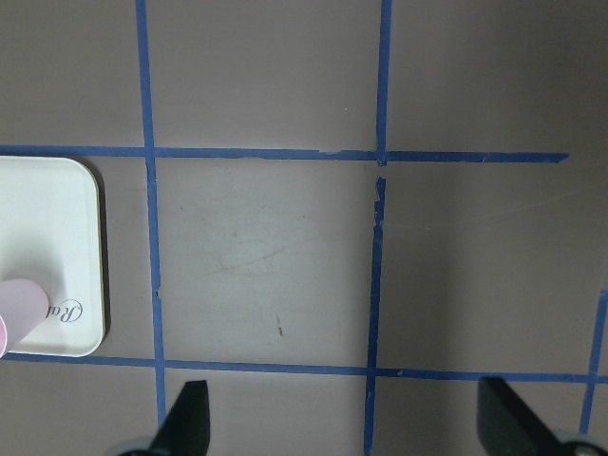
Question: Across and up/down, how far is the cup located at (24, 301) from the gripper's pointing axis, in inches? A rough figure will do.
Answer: Left by 12 in and down by 2 in.

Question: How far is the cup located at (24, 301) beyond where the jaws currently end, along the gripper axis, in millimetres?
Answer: 286 mm.

